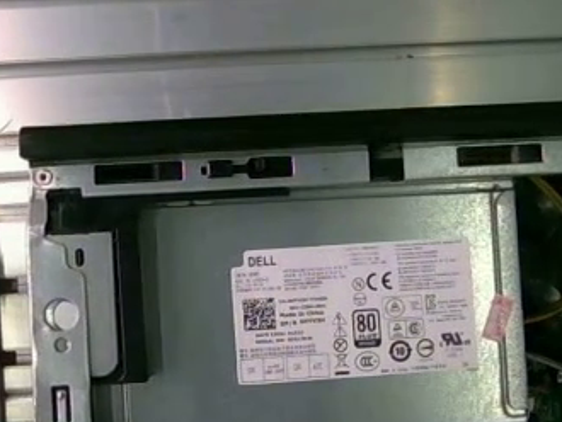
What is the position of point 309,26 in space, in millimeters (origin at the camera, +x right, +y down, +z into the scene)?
(15, -104, 388)

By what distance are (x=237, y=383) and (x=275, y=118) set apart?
0.084 metres

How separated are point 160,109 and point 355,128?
189 millimetres

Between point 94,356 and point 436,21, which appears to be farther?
point 436,21

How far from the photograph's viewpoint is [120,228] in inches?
7.94

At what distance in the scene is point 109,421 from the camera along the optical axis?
206 millimetres

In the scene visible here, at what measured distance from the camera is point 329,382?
8.51 inches

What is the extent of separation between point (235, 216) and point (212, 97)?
0.580ft

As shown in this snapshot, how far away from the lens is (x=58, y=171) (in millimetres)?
200

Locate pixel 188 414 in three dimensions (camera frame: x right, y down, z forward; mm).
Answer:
(-29, 64, 209)

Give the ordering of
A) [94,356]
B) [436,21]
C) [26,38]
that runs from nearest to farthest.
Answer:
[94,356], [26,38], [436,21]

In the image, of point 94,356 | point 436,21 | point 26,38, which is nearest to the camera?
point 94,356

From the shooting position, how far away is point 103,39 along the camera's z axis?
1.222 ft

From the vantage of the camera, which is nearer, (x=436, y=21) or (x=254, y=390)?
(x=254, y=390)

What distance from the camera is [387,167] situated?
21.4cm

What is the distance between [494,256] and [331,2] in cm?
21.5

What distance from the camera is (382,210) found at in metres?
0.221

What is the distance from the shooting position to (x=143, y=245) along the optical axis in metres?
0.211

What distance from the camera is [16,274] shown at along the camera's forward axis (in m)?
0.357

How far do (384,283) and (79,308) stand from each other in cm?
9.6

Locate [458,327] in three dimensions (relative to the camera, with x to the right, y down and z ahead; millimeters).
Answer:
(57, 38, 222)

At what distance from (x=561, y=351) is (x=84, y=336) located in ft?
0.918

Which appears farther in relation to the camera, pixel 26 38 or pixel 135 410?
pixel 26 38
